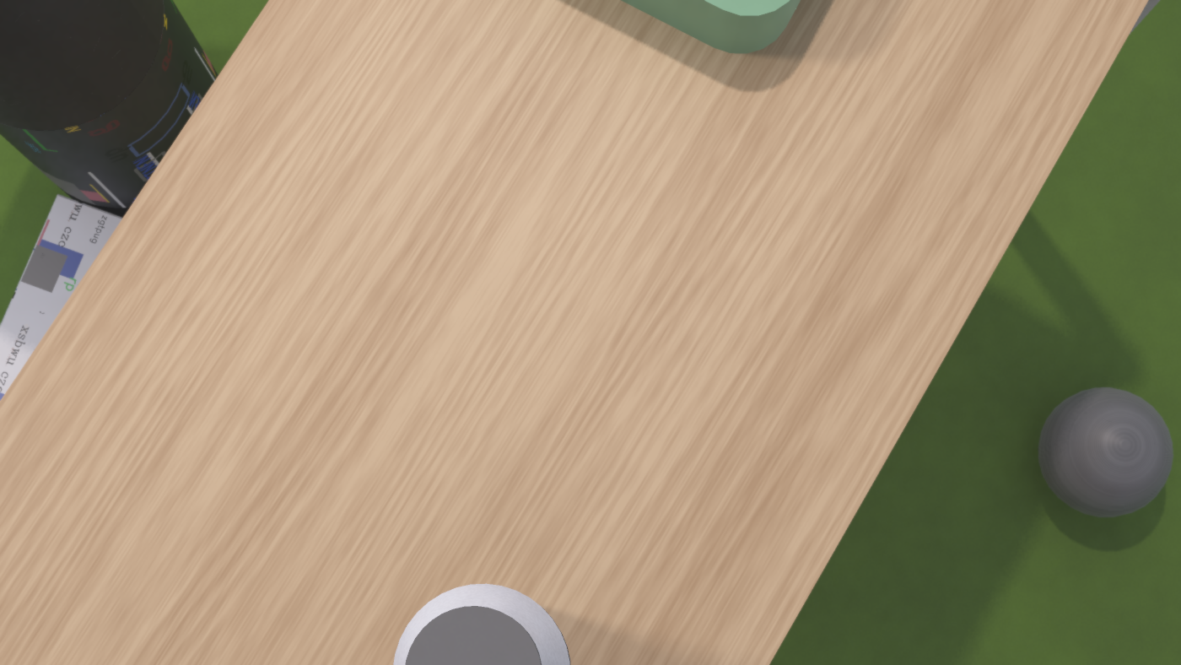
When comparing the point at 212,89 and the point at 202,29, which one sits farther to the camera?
the point at 202,29

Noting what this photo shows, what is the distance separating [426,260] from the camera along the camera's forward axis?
1.706ft

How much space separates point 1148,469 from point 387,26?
1.285 ft

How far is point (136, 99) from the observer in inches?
26.08

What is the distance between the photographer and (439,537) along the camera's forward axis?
505 mm

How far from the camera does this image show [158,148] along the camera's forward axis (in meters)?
0.714

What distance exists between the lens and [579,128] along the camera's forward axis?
0.528 metres

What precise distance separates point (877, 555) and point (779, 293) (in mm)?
294

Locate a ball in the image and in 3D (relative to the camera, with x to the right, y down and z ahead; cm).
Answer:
(1105, 452), at (21.8, 5.1, 73.4)

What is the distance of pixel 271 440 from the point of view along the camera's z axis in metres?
0.510

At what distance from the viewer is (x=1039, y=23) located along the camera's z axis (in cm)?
53.5

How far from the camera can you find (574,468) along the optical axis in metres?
0.509

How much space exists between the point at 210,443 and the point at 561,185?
12.9 centimetres

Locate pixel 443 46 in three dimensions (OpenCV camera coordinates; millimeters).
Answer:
(-45, -87, 532)

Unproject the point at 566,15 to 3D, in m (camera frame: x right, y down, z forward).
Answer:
(-0.007, -0.097, 0.534)

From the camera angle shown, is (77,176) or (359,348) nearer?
(359,348)

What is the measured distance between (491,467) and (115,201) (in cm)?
31.8

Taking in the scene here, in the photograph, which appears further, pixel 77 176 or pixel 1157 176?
pixel 1157 176
